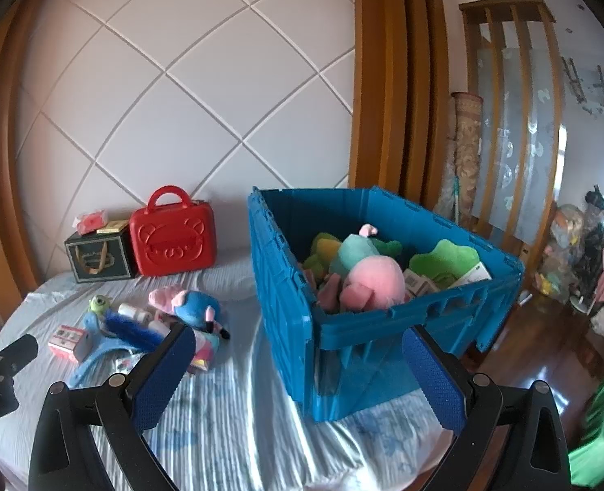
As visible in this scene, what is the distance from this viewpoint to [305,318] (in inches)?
8.72

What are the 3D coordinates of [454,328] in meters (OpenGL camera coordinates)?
(0.222, -0.119, -0.301)

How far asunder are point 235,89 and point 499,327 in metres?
1.059

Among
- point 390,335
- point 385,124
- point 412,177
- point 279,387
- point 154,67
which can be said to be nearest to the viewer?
point 390,335

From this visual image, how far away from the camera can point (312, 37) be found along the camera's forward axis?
0.766 metres

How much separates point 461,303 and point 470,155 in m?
1.178

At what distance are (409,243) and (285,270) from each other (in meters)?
0.454

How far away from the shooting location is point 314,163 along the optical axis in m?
1.005

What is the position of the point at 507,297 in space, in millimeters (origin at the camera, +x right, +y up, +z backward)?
(376, -92, -337)

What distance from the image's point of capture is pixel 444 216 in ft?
3.790

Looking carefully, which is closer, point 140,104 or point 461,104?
point 140,104

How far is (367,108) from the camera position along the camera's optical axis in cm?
86.2

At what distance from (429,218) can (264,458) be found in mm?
610

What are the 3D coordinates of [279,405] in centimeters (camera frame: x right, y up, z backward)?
(-4.2, -30.3, -40.6)

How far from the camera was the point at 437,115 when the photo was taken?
0.924 metres

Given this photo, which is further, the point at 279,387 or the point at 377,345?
the point at 279,387

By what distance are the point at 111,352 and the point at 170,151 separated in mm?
702

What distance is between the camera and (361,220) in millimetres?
834

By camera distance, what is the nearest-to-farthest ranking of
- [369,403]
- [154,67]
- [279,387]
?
[369,403]
[279,387]
[154,67]

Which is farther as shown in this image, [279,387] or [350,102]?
[350,102]

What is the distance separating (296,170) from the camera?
0.993m

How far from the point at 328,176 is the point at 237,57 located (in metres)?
0.631

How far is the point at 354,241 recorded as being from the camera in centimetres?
39.5
